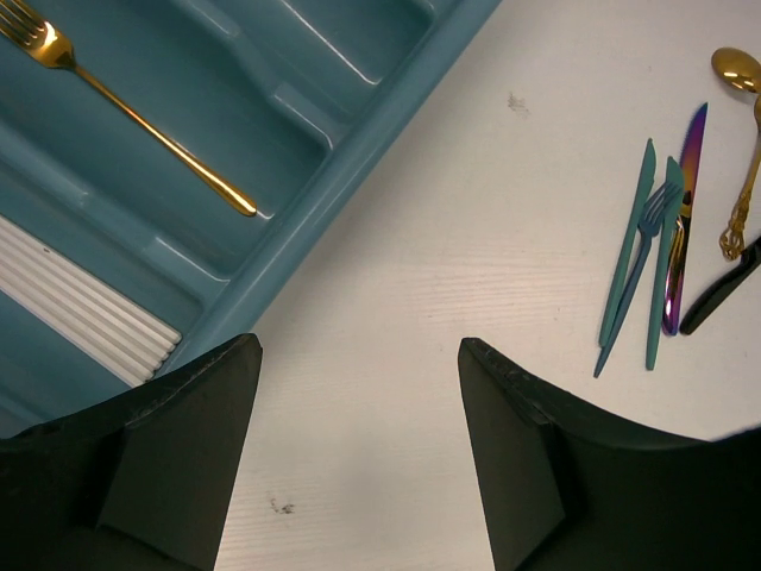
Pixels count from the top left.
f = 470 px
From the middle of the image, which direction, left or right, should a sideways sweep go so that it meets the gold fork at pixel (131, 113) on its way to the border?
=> left
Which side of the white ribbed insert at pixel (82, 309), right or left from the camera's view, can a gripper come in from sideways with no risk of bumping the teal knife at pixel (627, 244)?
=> left
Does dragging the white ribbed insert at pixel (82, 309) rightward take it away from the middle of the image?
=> no
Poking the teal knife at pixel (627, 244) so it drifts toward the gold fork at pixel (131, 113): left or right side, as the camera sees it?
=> right
